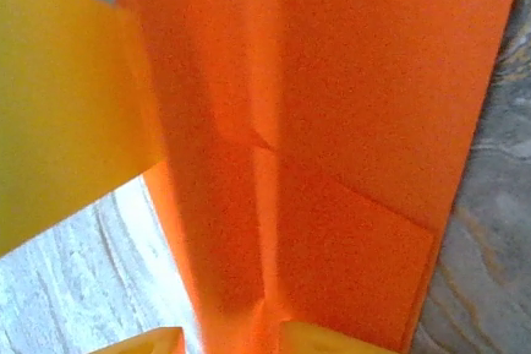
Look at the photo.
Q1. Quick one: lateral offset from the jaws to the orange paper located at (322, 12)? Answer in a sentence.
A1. The off-center distance of the orange paper located at (322, 12) from the gripper centerline is 15 millimeters to the right.

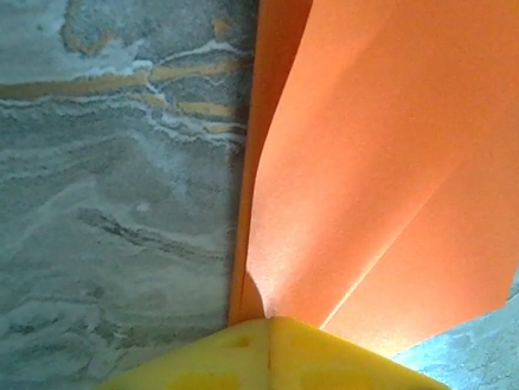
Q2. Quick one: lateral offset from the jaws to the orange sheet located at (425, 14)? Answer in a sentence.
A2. The off-center distance of the orange sheet located at (425, 14) from the gripper centerline is 28 millimeters to the right.

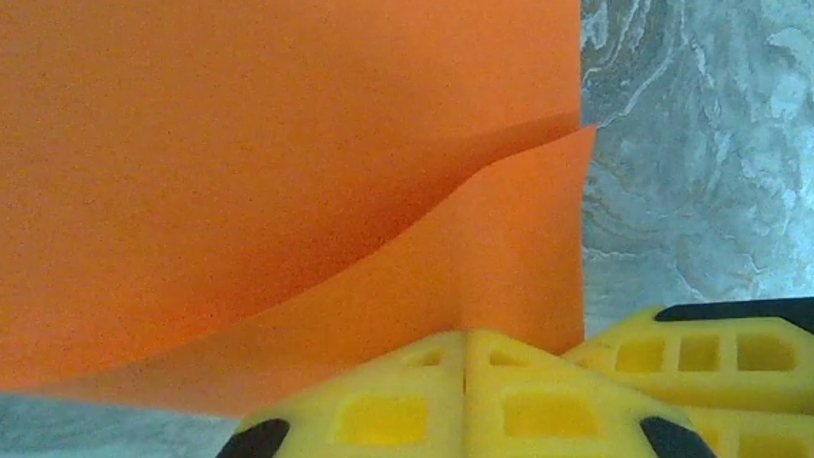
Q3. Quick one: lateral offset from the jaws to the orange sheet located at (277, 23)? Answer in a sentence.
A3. The off-center distance of the orange sheet located at (277, 23) from the gripper centerline is 24 millimeters to the left.

